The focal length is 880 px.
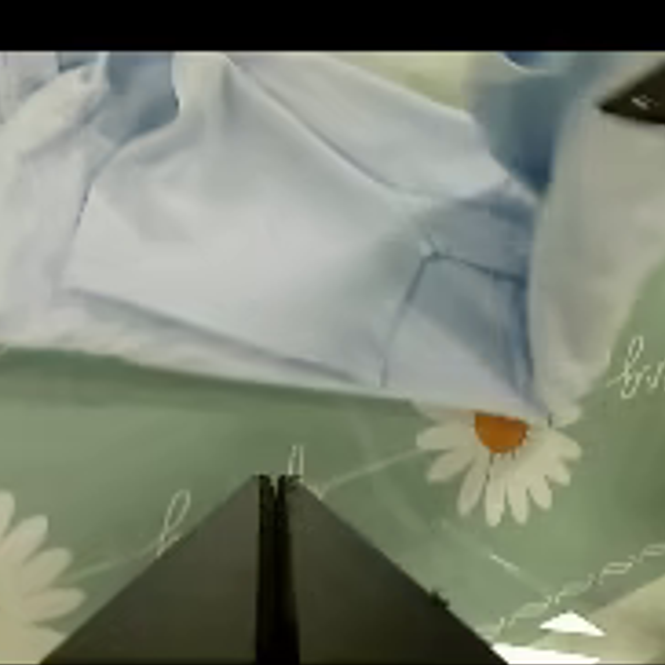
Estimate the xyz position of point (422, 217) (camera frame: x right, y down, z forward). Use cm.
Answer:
(5.0, -6.5, 50.1)

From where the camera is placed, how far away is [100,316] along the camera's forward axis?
0.41m

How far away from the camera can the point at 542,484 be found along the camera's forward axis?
1.709ft

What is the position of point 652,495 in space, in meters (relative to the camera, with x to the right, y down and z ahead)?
(0.202, 0.103, 0.562)

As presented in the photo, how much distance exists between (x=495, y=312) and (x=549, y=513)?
124mm

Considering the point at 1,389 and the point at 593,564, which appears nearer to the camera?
the point at 1,389

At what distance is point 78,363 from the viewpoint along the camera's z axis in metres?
0.40

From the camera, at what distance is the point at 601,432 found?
1.792 ft

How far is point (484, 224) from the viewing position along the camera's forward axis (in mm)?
521

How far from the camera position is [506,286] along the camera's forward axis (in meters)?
0.52

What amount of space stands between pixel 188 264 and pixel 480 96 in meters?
0.20

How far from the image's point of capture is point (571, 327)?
0.53 metres

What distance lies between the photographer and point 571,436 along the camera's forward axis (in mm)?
535

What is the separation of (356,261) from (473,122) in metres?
0.12

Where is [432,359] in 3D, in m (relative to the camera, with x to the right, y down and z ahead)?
(0.056, 0.015, 0.494)

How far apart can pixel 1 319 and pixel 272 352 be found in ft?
0.44

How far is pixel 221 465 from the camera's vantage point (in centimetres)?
42.8

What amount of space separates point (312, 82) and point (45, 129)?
14.4 cm

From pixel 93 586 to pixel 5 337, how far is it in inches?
4.72
